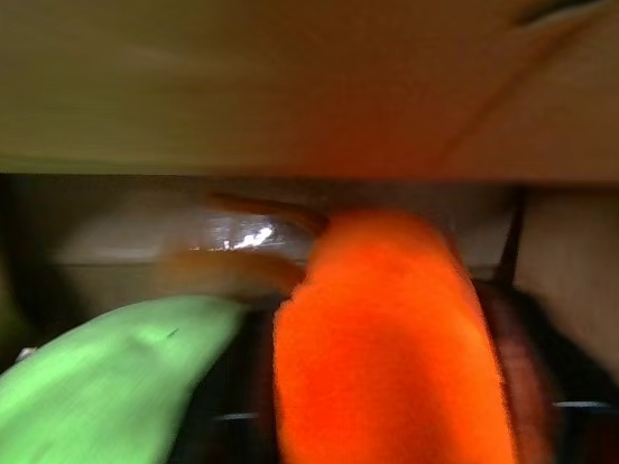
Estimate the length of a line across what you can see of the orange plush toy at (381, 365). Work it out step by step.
Real span ~ 3.9 cm
Edge pixels: (276, 386), (491, 345)
Apparent span = sqrt((491 - 276)**2 + (386 - 345)**2) = 219 px
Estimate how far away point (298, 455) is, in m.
0.07
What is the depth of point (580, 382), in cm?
6.8
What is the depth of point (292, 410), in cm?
7.1
